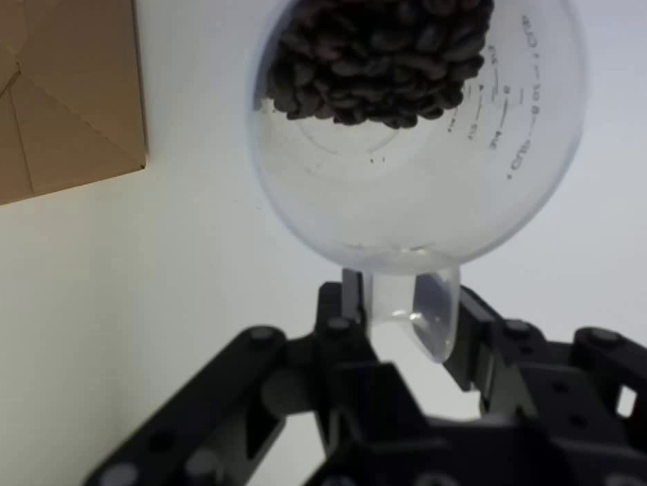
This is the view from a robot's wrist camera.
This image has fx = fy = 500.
Q: What distance separates the spot at (x=77, y=182) from the spot at (x=223, y=297) (mm)?
A: 456
Q: Tell me the distance from the viewpoint to the spot at (x=50, y=312). [mm]
A: 1565
Q: How far into the scene is the spot at (x=203, y=66), counting from the camera (mm)?
A: 1093
Q: Is the spot at (x=77, y=182) farther from the camera than the spot at (x=299, y=383), or is it the other way around?
A: spot at (x=77, y=182)
Q: Along the viewing direction, how far away is the spot at (x=511, y=422) (mm)?
A: 101
Q: How far does the spot at (x=232, y=276) lie from the point of view of this shot (mm)?
A: 1254
Q: Give me the range from the camera to the spot at (x=223, y=297). [mm]
A: 1303
